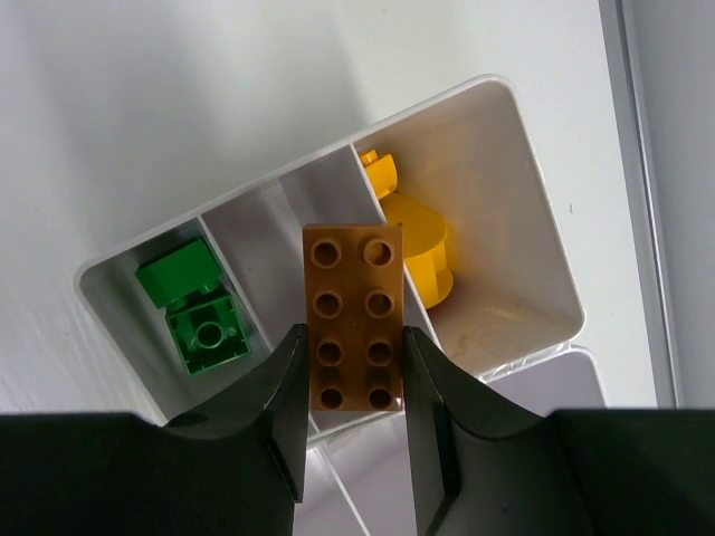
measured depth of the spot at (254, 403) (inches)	3
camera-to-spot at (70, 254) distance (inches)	8
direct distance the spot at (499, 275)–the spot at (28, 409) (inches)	9
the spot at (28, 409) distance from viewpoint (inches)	8
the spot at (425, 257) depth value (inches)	7
